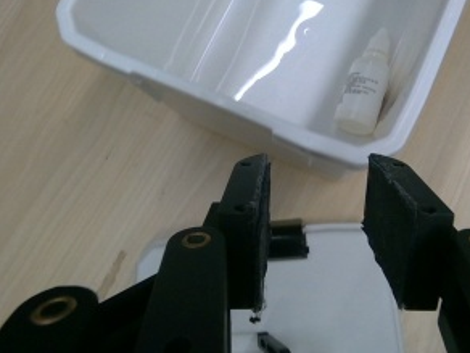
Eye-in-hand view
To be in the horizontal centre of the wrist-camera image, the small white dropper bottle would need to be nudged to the left.
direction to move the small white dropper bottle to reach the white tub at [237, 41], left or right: left
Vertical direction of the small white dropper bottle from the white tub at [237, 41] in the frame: down
